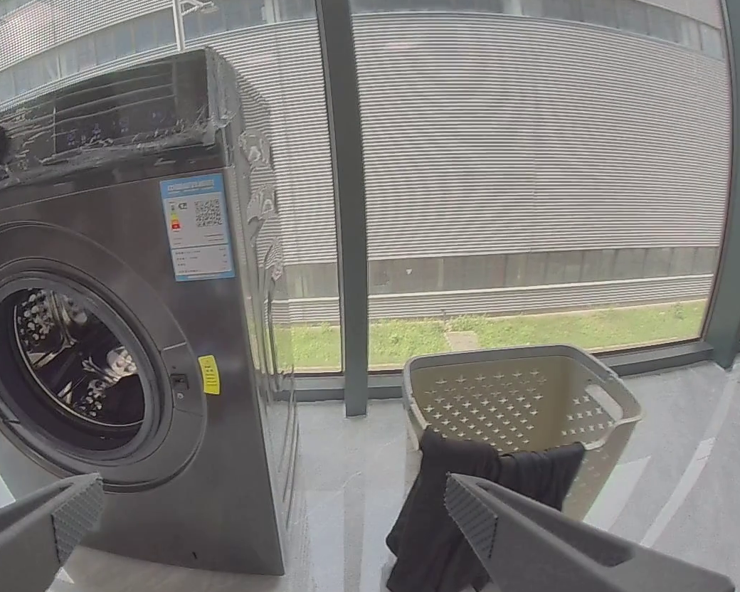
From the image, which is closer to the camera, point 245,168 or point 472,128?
point 245,168

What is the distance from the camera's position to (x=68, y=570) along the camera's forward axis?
0.48 meters

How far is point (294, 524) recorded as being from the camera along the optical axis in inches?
27.98

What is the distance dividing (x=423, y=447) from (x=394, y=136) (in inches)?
30.34

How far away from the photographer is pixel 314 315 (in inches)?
42.79

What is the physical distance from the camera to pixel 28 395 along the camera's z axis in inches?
17.20

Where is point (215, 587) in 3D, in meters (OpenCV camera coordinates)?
(-0.254, 0.560, 0.545)

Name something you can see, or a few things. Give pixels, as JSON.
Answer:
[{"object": "windows", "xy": [520, 102]}]

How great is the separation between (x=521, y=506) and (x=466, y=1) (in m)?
1.14

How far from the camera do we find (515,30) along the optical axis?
0.88 m

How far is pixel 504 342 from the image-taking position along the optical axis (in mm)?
1220

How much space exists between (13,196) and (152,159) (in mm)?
199

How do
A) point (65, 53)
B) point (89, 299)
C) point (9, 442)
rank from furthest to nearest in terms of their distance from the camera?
point (65, 53) → point (9, 442) → point (89, 299)

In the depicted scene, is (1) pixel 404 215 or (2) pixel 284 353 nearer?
(2) pixel 284 353

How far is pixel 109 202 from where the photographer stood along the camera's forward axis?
0.32 meters

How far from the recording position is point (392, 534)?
0.61 meters

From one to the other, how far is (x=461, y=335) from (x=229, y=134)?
0.99 meters

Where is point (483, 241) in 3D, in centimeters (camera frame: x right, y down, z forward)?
(33.2, -15.5, 108.6)
